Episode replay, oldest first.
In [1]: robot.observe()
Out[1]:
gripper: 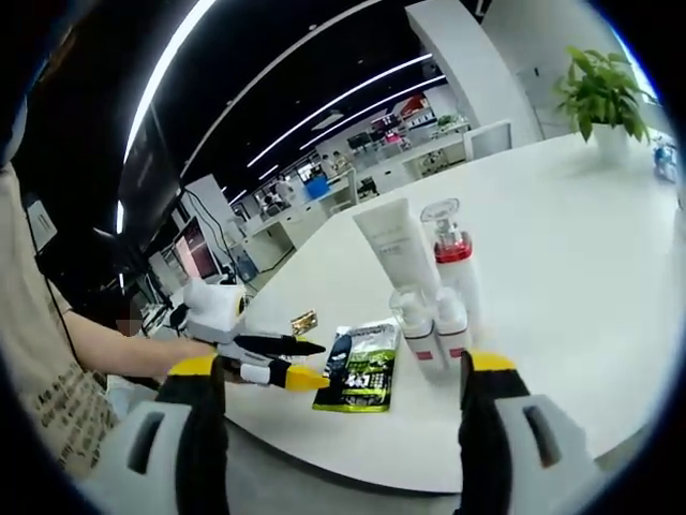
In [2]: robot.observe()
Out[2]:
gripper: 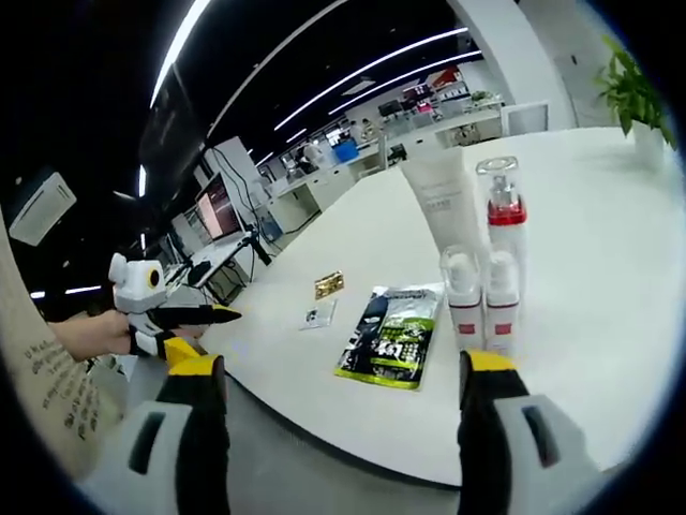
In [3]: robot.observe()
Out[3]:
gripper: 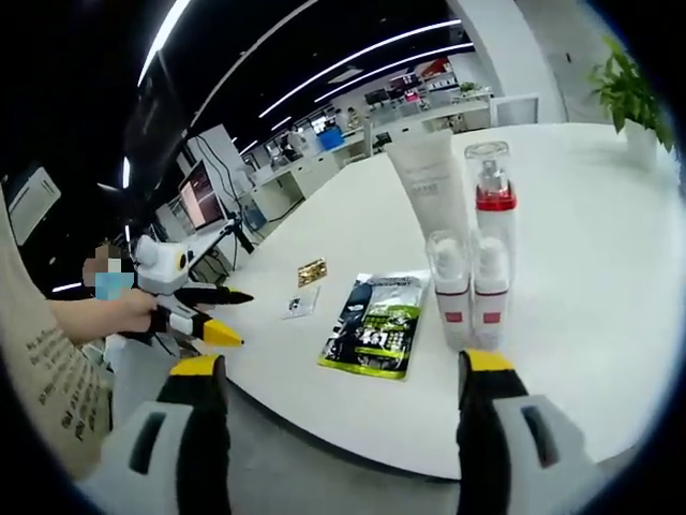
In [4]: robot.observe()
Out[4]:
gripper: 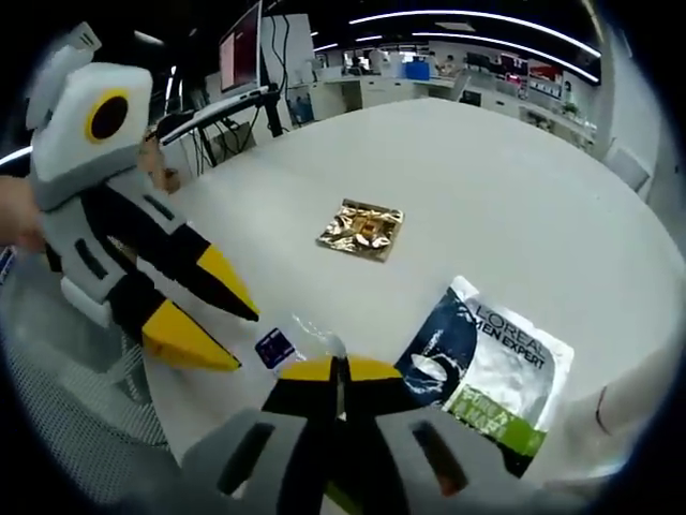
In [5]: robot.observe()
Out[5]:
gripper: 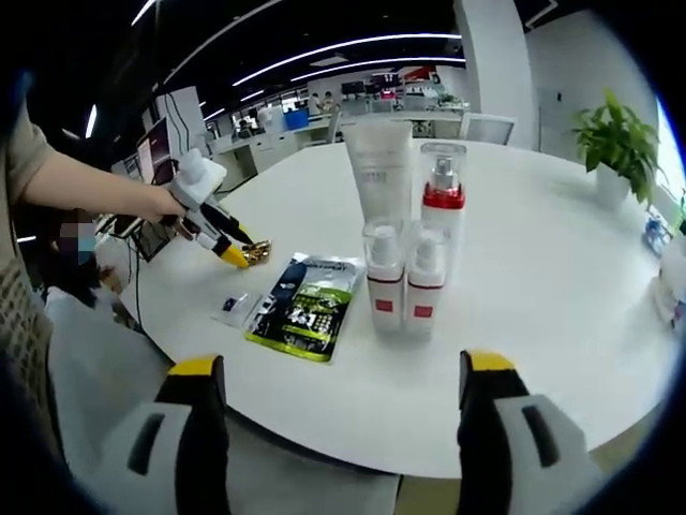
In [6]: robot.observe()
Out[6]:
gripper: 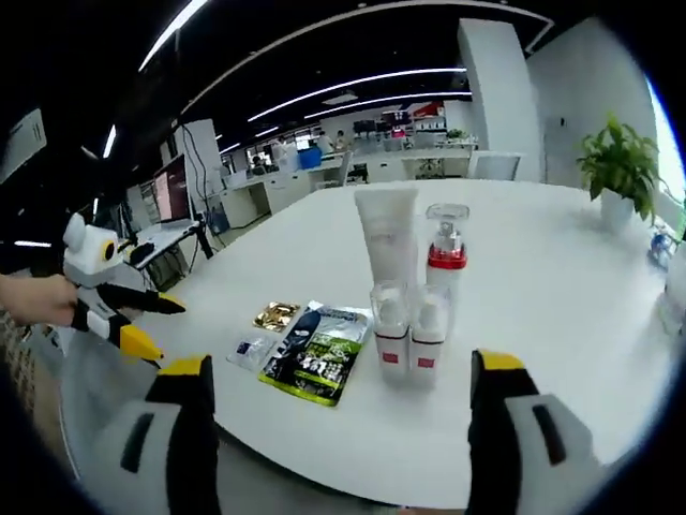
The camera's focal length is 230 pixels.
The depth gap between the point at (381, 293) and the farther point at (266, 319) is 18.3 centimetres.
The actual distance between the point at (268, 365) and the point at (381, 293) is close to 19.8 centimetres.
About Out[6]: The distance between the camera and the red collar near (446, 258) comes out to 18.1 centimetres.
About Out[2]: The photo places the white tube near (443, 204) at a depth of 18.1 centimetres.
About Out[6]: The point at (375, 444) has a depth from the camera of 15.4 centimetres.
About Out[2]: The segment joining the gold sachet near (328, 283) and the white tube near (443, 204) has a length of 32.5 centimetres.
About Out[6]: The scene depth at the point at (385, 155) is 271.4 centimetres.
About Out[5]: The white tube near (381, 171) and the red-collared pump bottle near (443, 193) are 5.6 centimetres apart.
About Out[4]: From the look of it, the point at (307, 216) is 22.8 centimetres from the camera.
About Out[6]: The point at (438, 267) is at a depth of 18.6 centimetres.
